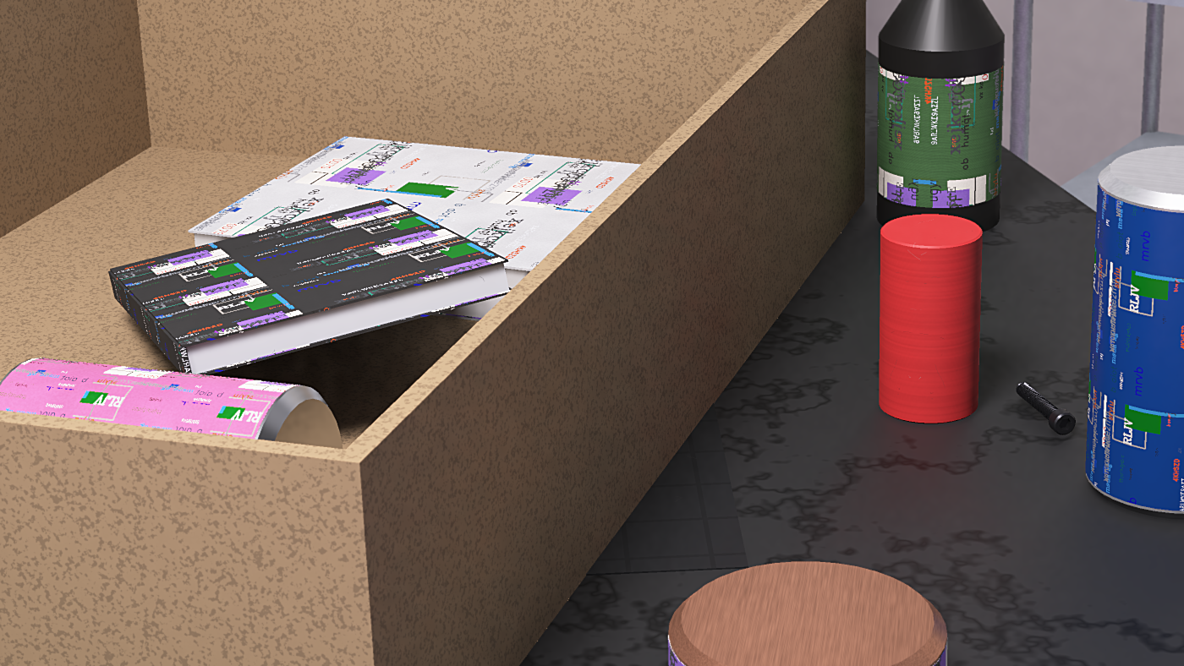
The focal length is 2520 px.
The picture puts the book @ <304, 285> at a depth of 992 mm.
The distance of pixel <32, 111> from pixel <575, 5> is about 274 mm.
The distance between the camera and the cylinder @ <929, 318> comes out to 975 mm.
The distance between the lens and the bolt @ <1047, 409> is 986 mm.
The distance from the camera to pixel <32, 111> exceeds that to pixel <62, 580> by 519 mm.
